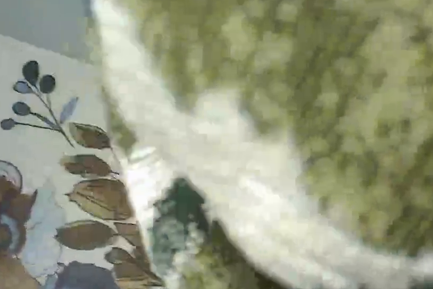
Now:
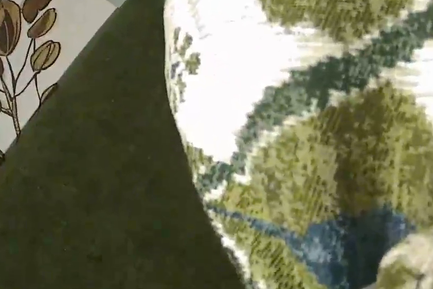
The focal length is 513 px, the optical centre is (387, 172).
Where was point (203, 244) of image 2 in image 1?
out of view
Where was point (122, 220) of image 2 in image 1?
out of view
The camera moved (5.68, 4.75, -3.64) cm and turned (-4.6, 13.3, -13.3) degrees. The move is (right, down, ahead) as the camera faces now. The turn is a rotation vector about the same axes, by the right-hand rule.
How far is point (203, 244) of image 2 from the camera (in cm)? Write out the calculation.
In image 1: out of view, so can't triangulate
Depth ~ 55.3 cm
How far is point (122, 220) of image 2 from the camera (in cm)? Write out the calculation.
In image 1: out of view, so can't triangulate
Depth ~ 55.6 cm
